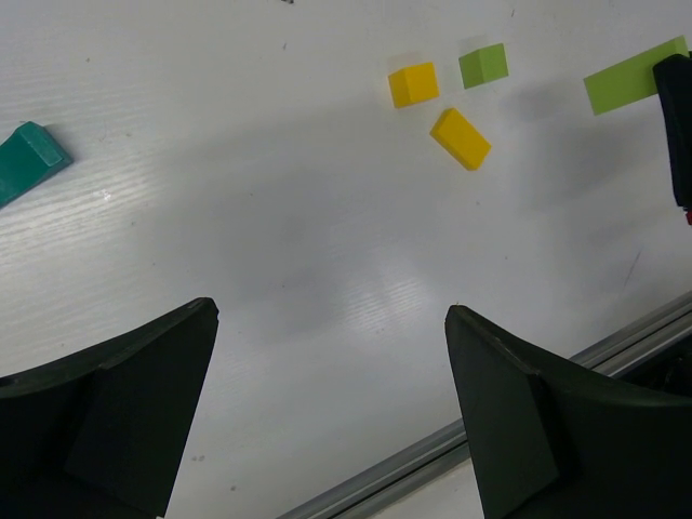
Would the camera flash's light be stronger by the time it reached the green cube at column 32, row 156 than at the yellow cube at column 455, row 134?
yes

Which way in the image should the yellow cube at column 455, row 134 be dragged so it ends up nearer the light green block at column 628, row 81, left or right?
right

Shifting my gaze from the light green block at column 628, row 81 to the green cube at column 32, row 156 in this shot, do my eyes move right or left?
left

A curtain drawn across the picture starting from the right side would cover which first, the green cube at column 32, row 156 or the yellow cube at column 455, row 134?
the yellow cube

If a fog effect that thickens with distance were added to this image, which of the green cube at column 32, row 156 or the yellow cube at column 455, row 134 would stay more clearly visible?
the green cube

